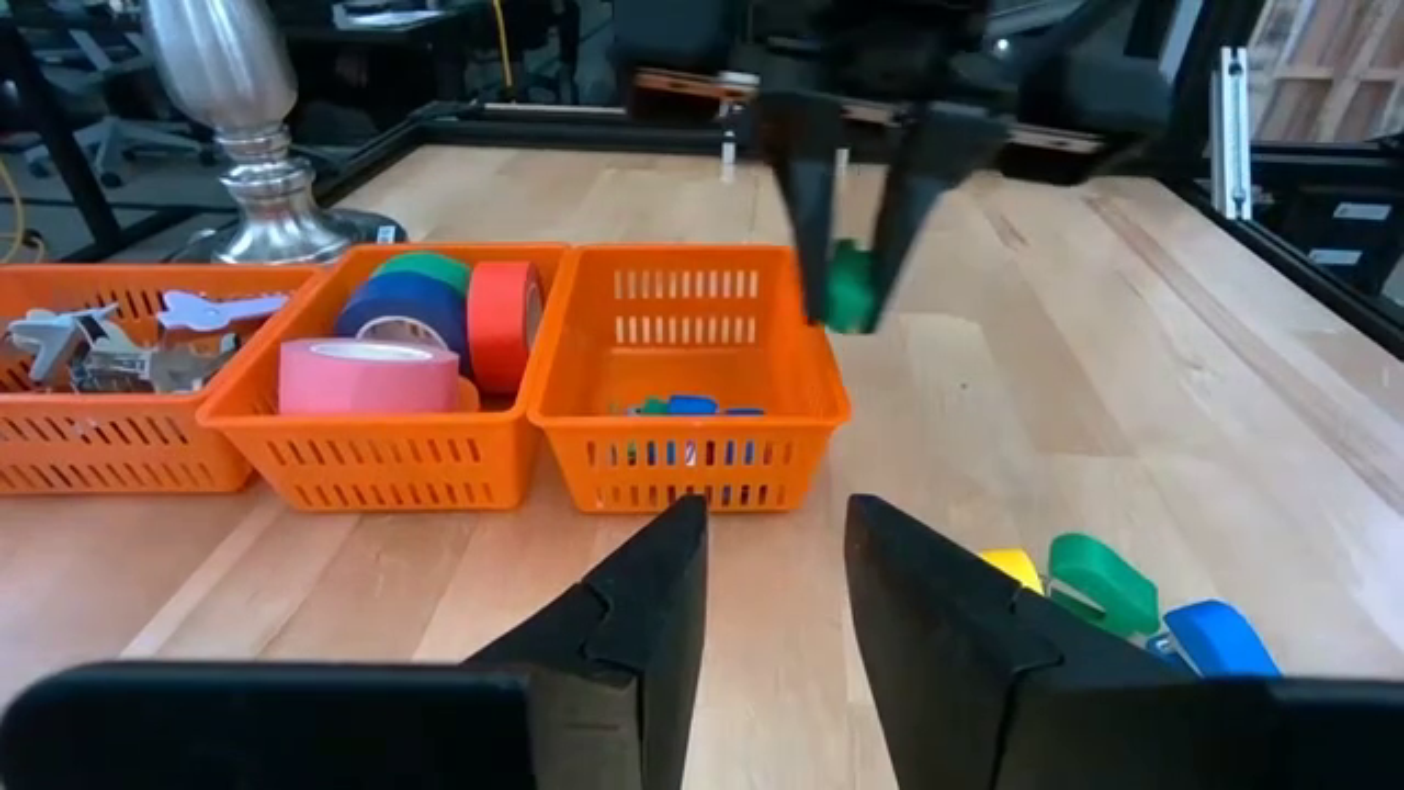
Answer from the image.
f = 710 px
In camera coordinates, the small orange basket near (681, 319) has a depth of 389 millimeters.
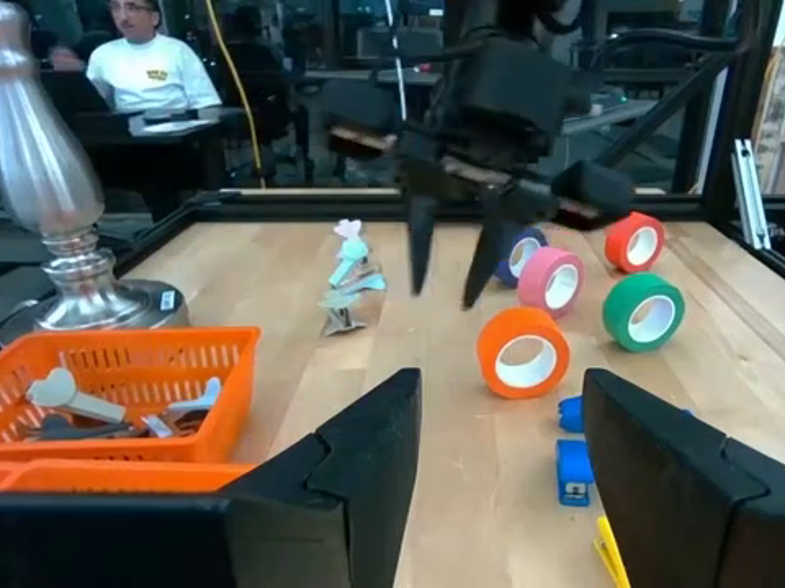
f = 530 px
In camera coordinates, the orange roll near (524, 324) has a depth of 363 millimeters.
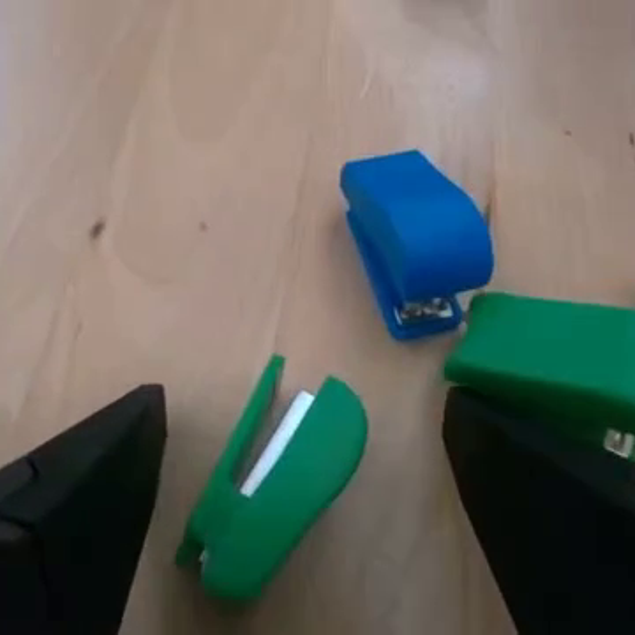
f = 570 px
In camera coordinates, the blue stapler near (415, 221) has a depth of 98 millimeters.
